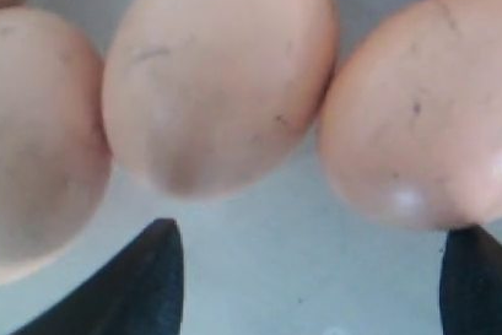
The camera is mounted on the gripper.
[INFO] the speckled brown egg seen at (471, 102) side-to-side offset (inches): right by 1.0
